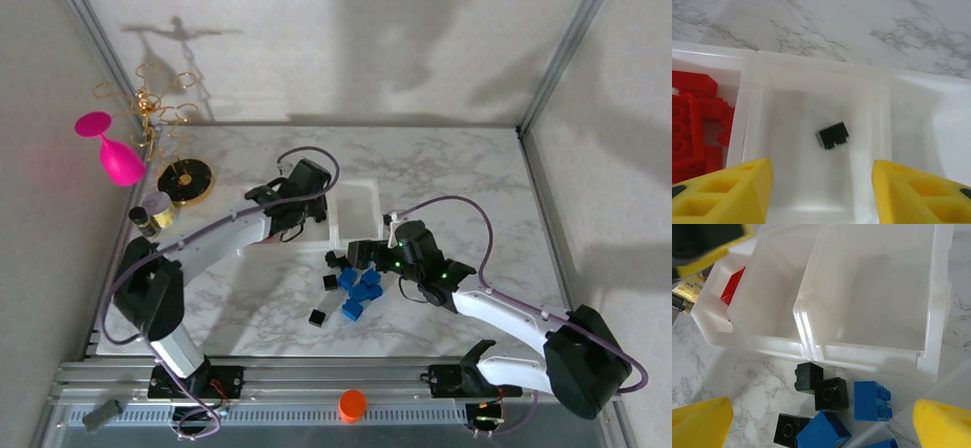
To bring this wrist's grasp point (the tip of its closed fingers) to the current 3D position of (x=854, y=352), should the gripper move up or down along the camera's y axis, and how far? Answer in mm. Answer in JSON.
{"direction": "up", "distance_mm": 21}

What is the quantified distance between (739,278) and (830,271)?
0.18m

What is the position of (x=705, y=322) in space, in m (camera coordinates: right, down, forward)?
(-0.206, -0.026, 0.323)

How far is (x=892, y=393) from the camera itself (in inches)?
7.38

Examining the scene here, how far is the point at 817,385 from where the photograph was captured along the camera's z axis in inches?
8.11

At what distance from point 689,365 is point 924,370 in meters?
0.46

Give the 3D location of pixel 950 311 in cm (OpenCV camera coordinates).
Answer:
(13.4, -2.8, 18.9)

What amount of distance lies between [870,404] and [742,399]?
0.22 m

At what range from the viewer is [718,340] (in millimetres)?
316

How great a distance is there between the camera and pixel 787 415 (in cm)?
21.1

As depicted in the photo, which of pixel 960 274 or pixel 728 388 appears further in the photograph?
pixel 728 388

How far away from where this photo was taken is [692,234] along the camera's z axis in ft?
0.40

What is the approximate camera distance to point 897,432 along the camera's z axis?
0.17m

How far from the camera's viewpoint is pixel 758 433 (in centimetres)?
24.9

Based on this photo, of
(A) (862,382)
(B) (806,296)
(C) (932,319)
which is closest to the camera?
(C) (932,319)

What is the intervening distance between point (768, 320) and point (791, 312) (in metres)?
0.04

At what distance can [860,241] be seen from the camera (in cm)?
24.6

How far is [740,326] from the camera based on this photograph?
25.4 cm

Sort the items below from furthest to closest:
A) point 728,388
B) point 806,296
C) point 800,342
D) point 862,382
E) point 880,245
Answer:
1. point 728,388
2. point 880,245
3. point 800,342
4. point 806,296
5. point 862,382

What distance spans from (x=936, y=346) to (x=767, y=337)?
0.19 meters

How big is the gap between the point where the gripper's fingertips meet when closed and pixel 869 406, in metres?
0.07

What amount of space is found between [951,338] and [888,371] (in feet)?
0.24

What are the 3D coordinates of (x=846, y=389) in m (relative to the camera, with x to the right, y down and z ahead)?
(0.028, 0.058, 0.207)

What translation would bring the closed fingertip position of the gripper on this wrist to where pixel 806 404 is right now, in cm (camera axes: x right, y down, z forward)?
(-2.0, 4.8, 13.7)

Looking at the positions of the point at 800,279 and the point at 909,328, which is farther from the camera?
the point at 800,279

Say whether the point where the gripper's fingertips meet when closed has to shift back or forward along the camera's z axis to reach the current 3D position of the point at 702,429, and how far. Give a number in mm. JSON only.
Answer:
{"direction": "back", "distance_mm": 21}

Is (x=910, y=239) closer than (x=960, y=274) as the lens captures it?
No
